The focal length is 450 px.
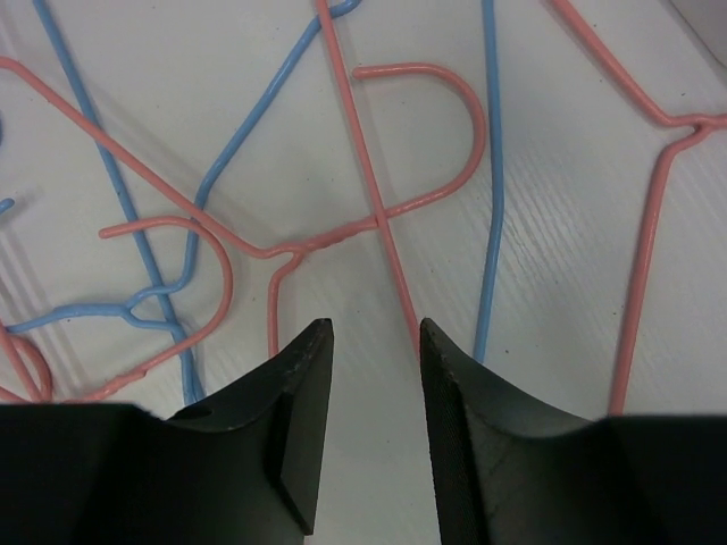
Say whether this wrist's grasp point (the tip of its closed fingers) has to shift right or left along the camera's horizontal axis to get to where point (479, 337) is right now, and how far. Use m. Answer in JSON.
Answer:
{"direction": "right", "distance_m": 0.044}

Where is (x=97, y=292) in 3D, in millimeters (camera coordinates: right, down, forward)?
(-121, 9, 196)

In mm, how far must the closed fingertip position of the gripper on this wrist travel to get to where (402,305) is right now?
35

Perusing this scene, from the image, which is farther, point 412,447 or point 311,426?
point 412,447

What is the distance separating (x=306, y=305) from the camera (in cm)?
18.6

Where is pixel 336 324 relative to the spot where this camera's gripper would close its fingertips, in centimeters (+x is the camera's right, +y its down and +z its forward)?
(-1.4, 0.2, 3.6)

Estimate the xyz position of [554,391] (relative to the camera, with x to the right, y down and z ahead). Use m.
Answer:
(0.075, 0.047, 0.177)

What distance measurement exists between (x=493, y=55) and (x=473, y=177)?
0.158ft

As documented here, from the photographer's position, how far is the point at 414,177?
179 mm

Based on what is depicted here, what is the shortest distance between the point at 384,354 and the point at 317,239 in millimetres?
55

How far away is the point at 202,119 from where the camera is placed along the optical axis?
187 millimetres

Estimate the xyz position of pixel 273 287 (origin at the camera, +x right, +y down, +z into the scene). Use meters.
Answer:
(-0.040, 0.006, 0.186)

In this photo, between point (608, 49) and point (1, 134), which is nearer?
point (608, 49)

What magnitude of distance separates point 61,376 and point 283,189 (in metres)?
0.133

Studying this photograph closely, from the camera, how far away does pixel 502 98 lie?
17.4 cm

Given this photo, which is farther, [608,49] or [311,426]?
[608,49]

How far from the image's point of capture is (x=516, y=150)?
174mm

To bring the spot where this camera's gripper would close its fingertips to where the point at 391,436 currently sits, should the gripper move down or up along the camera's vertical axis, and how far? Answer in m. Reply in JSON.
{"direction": "down", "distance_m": 0.049}

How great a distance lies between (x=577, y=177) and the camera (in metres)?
0.172

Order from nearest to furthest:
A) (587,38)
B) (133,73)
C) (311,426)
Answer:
(311,426), (587,38), (133,73)

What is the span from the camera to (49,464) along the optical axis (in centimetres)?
3.2

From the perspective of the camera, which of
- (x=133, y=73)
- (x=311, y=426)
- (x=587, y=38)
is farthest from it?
(x=133, y=73)

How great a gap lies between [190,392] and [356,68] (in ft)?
0.502

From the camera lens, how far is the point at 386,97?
0.585 feet

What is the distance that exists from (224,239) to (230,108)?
5.5 cm

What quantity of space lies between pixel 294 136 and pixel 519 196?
0.094 m

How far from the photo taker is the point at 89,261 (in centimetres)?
19.6
